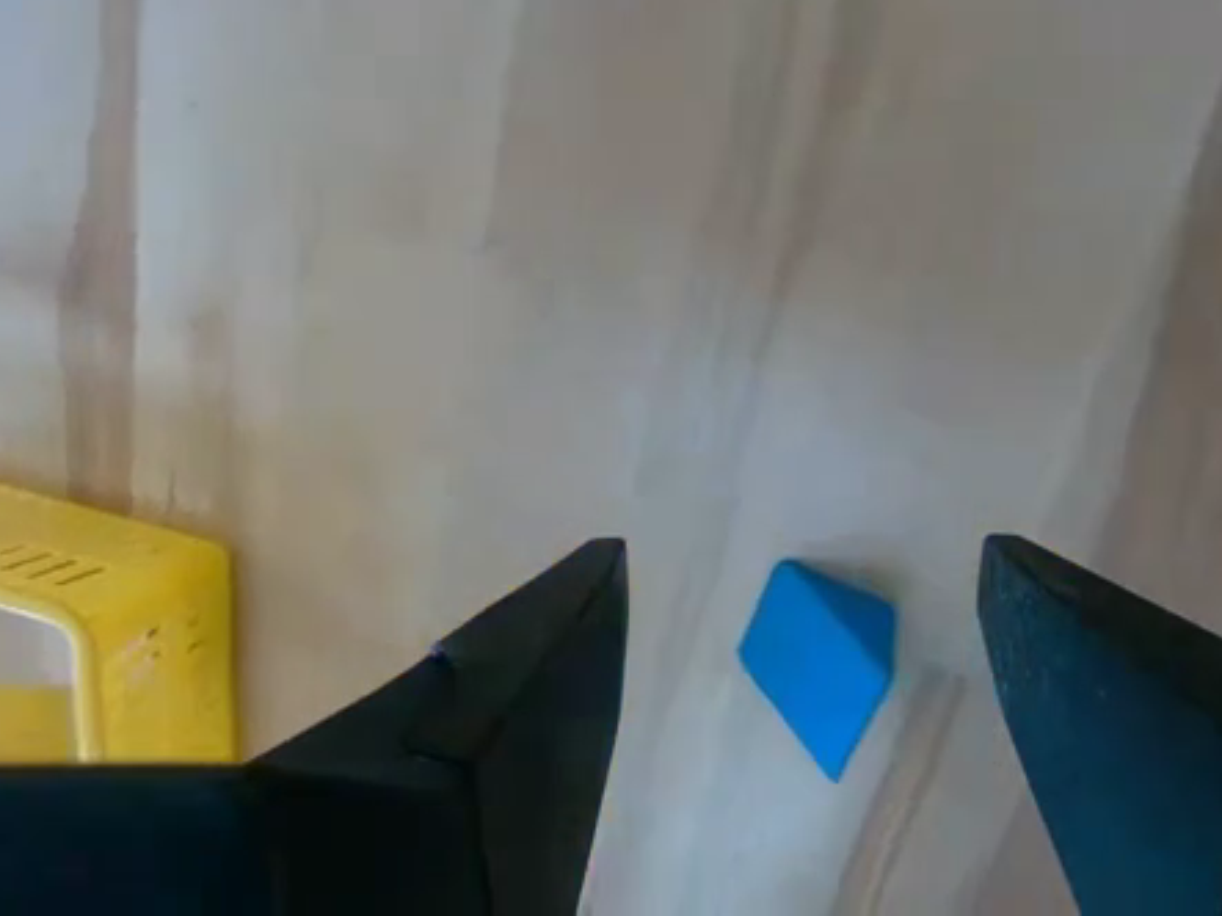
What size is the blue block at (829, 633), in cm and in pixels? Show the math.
Physical size ≈ 3.5 cm
Edge pixels: (789, 726), (853, 579)
Apparent size = √((853 - 789)² + (726 - 579)²) = 160 px
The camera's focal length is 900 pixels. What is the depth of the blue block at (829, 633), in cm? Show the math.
Depth = focal length · physical size / apparent size = 900 · 3.5 / 160 = 19.7 cm
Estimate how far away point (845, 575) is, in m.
0.204
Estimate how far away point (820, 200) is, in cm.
18.0
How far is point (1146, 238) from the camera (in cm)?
17.0
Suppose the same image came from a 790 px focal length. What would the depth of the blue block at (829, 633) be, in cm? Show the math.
Depth = focal length · physical size / apparent size = 790 · 3.5 / 160 = 17.3 cm
